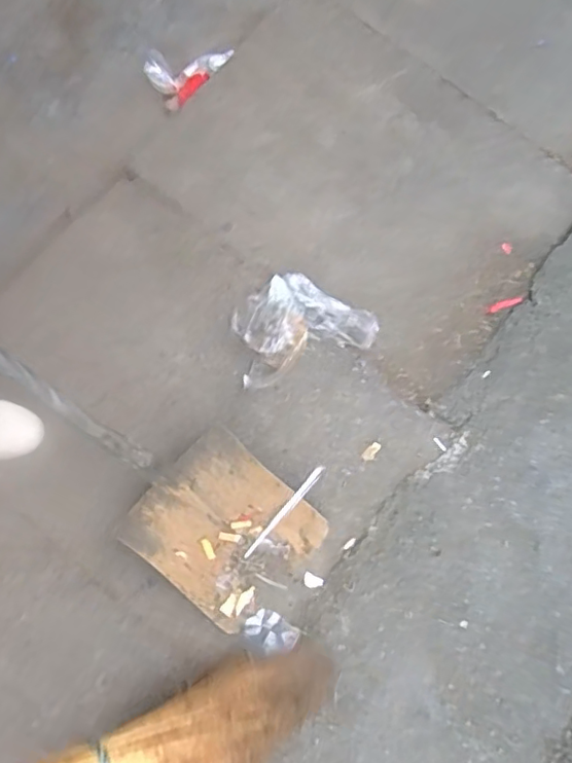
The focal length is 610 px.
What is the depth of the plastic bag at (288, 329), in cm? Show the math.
Endpoints: (242, 377), (379, 327)
Actual size ~ 23.0 cm
Size in the image = sqrt((379 - 242)**2 + (377 - 327)**2) = 146 px
Depth = focal length * actual size / size in the image = 610 * 23.0 / 146 = 96.1 cm
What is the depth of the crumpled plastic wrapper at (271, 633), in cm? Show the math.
Endpoints: (247, 617), (292, 648)
Actual size ~ 7.7 cm
Size in the image = sqrt((292 - 247)**2 + (648 - 617)**2) = 55 px
Depth = focal length * actual size / size in the image = 610 * 7.7 / 55 = 85.4 cm
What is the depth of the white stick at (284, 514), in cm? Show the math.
Endpoints: (323, 466), (244, 559)
Actual size ~ 17.7 cm
Size in the image = sqrt((323 - 244)**2 + (559 - 466)**2) = 122 px
Depth = focal length * actual size / size in the image = 610 * 17.7 / 122 = 88.5 cm
